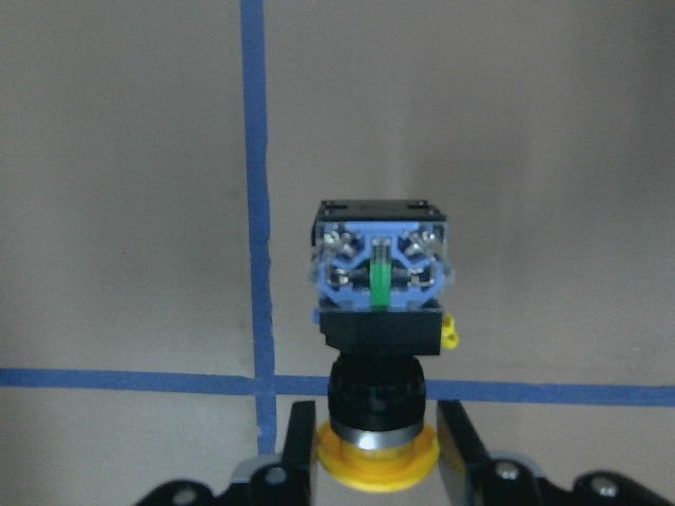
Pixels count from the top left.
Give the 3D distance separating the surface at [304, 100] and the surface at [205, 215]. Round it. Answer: 7 centimeters
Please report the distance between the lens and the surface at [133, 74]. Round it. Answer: 22 centimeters
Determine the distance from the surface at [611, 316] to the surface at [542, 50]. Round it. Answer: 12 centimeters
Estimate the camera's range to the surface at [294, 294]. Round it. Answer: 23 centimeters
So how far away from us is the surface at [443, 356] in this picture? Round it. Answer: 23 centimeters
